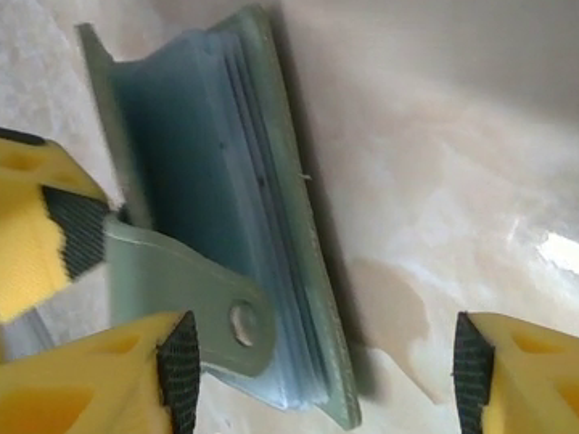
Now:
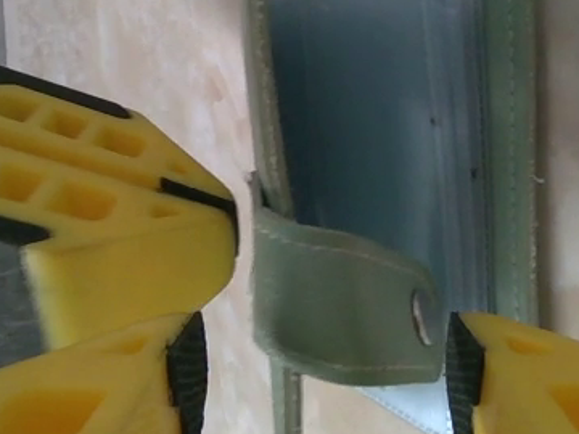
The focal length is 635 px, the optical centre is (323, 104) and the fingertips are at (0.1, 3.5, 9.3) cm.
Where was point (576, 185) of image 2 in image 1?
[334, 175]
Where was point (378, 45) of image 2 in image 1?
[181, 95]
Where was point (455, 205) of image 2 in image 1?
[251, 209]
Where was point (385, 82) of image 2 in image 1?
[190, 122]
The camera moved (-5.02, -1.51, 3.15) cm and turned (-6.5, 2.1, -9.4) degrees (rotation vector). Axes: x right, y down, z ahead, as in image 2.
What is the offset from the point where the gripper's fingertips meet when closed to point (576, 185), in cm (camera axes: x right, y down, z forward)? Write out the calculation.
In image 1: (334, 175)
Lens distortion: small
Without the rotation = (334, 175) rotated by (6.5, -2.1, 9.4) degrees = (305, 102)
Disparity in x = 305 - 576 = -271 px
Pixels from centre = 305 - 323 = -18 px
Depth = (focal length * move right - pixels from centre * move ahead) / disparity = (635 * (-5.02) - (-18) * 3.15) / (-271) = (-3187.7 - (-56.7)) / (-271) = -3131 / (-271) = 11.6 cm
Right of the camera = (x - centre x) * depth / focal length = (576 - 323) * 11.6 / 635 = 4.6 cm
Down from the camera = (y - centre y) * depth / focal length = (185 - 104) * 11.6 / 635 = 1.5 cm
From the fingertips = (right, down, depth) - fingertips = (4.6, 1.5, 11.6) - (0.1, 3.5, 9.3) = (4.5, -2.0, 2.3) cm
Would the fingertips close on that exact spot? no
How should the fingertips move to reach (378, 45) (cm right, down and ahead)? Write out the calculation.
In image 1: (181, 95)
Lens distortion: small
Without the rotation = (181, 95) rotated by (6.5, -2.1, 9.4) degrees = (164, -3)
Disparity in x = 164 - 378 = -214 px
Pixels from centre = 164 - 323 = -159 px
Depth = (focal length * move right - pixels from centre * move ahead) / disparity = (635 * (-5.02) - (-159) * 3.15) / (-214) = (-3187.7 - (-500.85)) / (-214) = -2686.85 / (-214) = 12.6 cm
Right of the camera = (x - centre x) * depth / focal length = (378 - 323) * 12.6 / 635 = 1.1 cm
Down from the camera = (y - centre y) * depth / focal length = (45 - 104) * 12.6 / 635 = -1.2 cm
From the fingertips = (right, down, depth) - fingertips = (1.1, -1.2, 12.6) - (0.1, 3.5, 9.3) = (1.0, -4.7, 3.3) cm
Would the fingertips close on that exact spot? no
